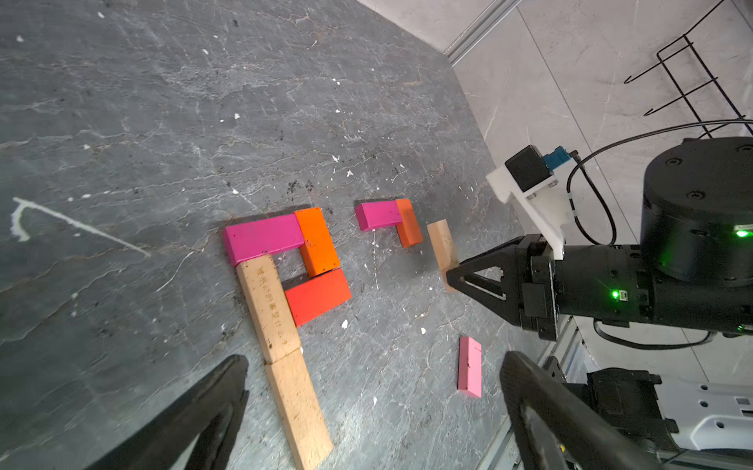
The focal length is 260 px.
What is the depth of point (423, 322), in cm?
31.9
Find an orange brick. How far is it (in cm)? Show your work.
Location: (317, 250)
Edges: (304, 209), (325, 272)
Size in pixels = √((325 - 304)² + (272 - 209)²) = 66 px
Real size ≈ 5.8 cm
Depth = focal length × real size / size in pixels = 260 × 5.8 / 66 = 22.8 cm
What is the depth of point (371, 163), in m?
0.358
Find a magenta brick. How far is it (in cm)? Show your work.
Location: (262, 237)
Edges: (226, 247), (299, 227)
Size in pixels = √((299 - 226)² + (247 - 227)²) = 76 px
Real size ≈ 6.0 cm
Depth = focal length × real size / size in pixels = 260 × 6.0 / 76 = 20.5 cm
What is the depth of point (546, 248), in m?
0.214
